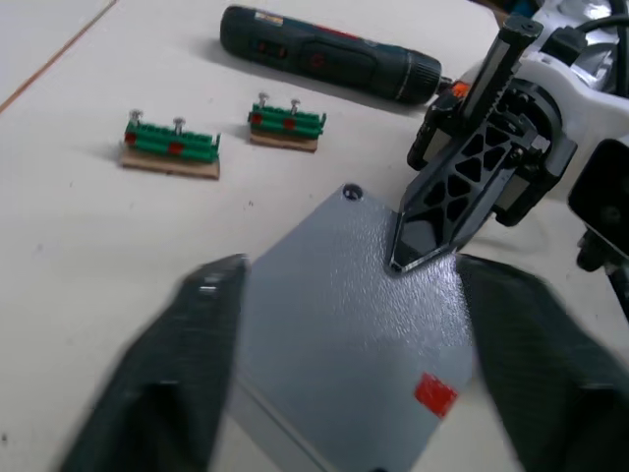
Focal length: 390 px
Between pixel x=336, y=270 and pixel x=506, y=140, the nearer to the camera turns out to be pixel x=336, y=270.
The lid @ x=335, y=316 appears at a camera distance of 11 cm.
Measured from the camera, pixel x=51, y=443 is 13 cm away.
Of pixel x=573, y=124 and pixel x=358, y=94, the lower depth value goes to pixel x=573, y=124.
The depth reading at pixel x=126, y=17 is 28 cm.
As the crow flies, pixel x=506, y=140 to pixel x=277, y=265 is 10 cm.
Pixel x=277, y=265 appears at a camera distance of 12 cm.
